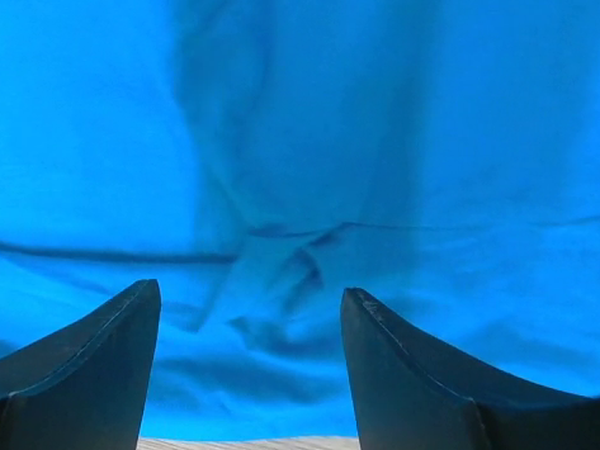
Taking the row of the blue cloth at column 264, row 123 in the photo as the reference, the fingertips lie below it.
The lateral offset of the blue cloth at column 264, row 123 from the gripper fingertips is 0.2 inches right.
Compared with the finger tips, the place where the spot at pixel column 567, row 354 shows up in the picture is lower.
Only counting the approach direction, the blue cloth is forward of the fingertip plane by 1.8 inches.
